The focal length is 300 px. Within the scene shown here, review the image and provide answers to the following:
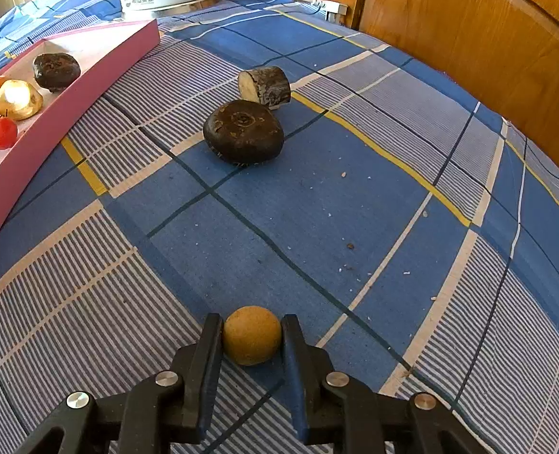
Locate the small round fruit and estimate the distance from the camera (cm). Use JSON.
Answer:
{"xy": [251, 335], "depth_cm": 10.4}

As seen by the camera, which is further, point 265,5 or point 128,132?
point 265,5

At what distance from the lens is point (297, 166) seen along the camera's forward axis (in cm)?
17.4

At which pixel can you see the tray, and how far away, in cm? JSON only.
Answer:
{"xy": [18, 178], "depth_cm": 12.8}

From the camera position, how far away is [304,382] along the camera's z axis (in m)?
0.076

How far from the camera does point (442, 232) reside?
164mm

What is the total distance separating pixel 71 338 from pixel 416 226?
0.193m

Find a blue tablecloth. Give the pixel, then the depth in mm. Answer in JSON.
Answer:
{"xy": [353, 197], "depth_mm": 167}

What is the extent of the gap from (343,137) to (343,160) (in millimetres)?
23

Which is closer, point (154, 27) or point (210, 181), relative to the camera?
point (210, 181)

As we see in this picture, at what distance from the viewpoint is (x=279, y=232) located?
0.489 ft

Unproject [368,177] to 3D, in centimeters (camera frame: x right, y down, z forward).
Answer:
(5.6, -3.1, 17.8)

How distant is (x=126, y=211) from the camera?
142 millimetres

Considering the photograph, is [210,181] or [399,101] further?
[399,101]

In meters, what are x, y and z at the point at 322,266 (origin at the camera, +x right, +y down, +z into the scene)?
(0.021, 0.019, 0.142)

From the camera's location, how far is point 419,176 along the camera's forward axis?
0.609 ft

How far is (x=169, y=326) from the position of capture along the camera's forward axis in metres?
0.116

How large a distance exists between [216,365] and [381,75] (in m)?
0.289

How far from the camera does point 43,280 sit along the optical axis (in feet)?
0.367

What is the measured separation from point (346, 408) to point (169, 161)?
0.156 meters
